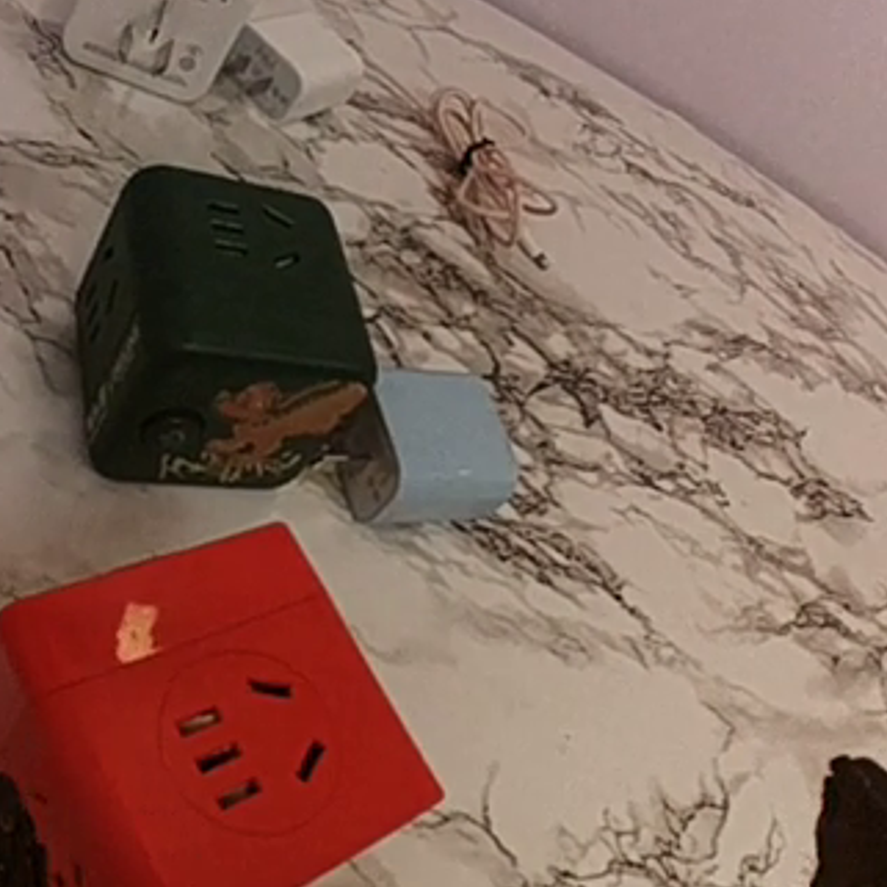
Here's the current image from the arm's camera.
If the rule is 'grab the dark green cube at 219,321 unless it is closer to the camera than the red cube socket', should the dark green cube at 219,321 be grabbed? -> Yes
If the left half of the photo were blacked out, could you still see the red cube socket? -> No
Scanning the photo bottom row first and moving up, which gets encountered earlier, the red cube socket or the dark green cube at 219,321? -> The red cube socket
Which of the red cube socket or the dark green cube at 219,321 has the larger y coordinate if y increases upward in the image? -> The dark green cube
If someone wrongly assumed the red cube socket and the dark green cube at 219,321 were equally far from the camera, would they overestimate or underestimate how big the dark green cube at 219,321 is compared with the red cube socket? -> Underestimate
